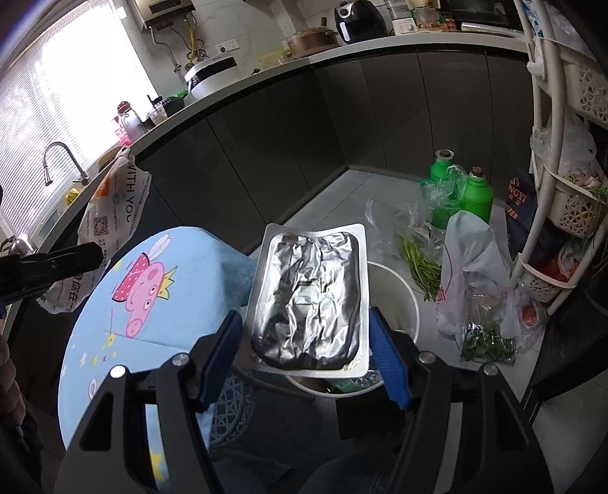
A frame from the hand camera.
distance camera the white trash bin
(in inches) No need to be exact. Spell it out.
eleven inches
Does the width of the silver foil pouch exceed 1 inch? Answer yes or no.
yes
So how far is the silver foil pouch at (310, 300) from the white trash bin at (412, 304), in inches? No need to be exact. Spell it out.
eight inches
